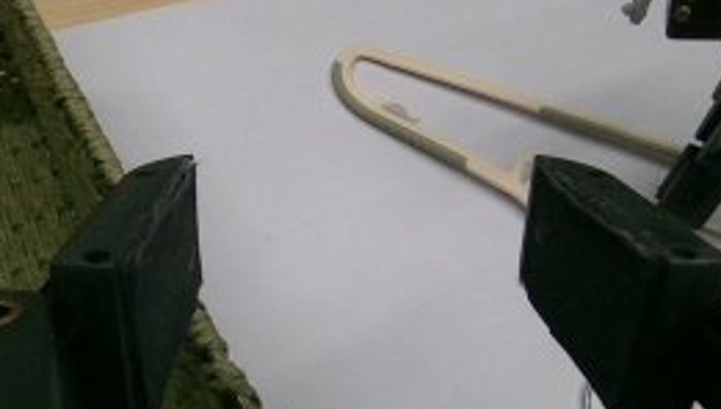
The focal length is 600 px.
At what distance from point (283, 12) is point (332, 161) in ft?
0.53

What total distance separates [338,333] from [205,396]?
136 millimetres

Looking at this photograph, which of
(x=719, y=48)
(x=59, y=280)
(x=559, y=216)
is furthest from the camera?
(x=719, y=48)

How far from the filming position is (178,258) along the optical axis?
0.09 meters

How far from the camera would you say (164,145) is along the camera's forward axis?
0.33 m

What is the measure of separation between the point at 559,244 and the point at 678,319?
23 mm

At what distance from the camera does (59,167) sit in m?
0.29

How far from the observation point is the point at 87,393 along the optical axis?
7.5cm

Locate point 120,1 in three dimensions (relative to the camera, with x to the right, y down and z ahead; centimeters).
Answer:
(-18.8, -15.9, 45.6)

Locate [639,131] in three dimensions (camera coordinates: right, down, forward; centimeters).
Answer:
(17.5, -4.6, 38.7)

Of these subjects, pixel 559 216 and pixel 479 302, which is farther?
pixel 479 302

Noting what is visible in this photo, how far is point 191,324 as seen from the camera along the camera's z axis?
4.70 inches

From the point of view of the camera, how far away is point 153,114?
34.8 cm

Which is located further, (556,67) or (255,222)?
(556,67)

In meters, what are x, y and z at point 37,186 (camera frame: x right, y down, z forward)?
(-0.163, -0.009, 0.293)

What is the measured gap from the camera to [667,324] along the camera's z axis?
0.08 m

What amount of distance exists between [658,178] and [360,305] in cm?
20.7

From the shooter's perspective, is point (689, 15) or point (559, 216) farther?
point (689, 15)

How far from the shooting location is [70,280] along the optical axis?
71mm

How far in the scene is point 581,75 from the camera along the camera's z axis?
1.415 ft

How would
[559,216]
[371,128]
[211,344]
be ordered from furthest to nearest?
[371,128]
[211,344]
[559,216]

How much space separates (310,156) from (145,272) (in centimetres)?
26.6
